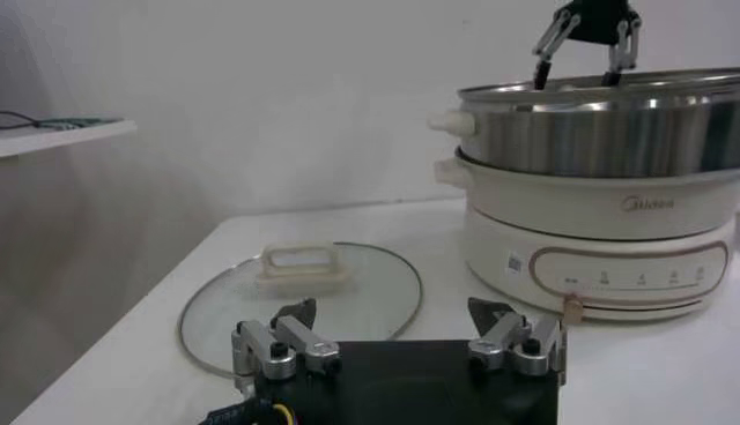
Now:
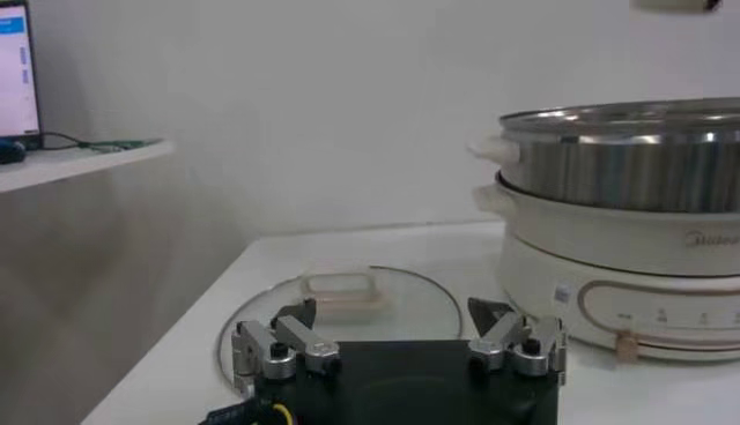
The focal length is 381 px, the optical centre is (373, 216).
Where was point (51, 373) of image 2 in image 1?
[17, 361]
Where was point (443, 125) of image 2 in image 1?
[411, 101]
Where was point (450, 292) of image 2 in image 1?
[411, 263]
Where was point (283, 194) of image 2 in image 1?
[252, 173]
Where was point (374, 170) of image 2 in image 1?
[342, 148]
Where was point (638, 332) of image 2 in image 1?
[583, 295]
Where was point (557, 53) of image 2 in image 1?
[523, 29]
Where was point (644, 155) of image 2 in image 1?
[592, 122]
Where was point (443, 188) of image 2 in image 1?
[412, 166]
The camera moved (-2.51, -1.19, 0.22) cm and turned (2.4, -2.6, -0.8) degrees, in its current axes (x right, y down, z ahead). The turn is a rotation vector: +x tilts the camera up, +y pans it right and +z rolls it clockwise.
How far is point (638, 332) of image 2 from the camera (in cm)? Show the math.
In image 1: (583, 295)
Lens distortion: small
With the camera's turn undone = (583, 295) rotated by (-2.4, 2.6, 0.8) degrees = (607, 317)
Disparity in x = 607 − 638 = -31 px
Pixels from centre = 607 − 373 = 234 px
Depth = (focal length × move right − pixels from centre × move ahead) ÷ disparity = (381 × (-2.51) − 234 × 0.22) ÷ (-31) = (-956.31 − 51.48) ÷ (-31) = -1007.79 ÷ (-31) = 32.5 cm
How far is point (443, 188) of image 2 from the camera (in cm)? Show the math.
In image 1: (412, 166)
Lens distortion: small
With the camera's turn undone = (412, 166) rotated by (-2.4, 2.6, 0.8) degrees = (430, 183)
Disparity in x = 430 − 443 = -13 px
Pixels from centre = 430 − 373 = 57 px
Depth = (focal length × move right − pixels from centre × move ahead) ÷ disparity = (381 × (-2.51) − 57 × 0.22) ÷ (-13) = (-956.31 − 12.54) ÷ (-13) = -968.85 ÷ (-13) = 74.5 cm
